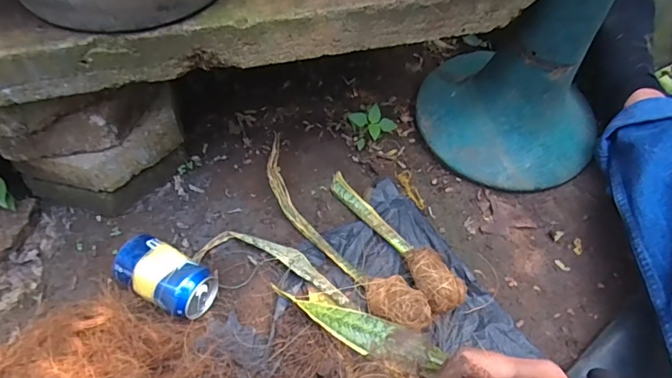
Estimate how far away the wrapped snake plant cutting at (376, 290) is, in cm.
59.5
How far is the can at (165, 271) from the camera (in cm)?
54.3
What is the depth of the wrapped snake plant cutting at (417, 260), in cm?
59.9
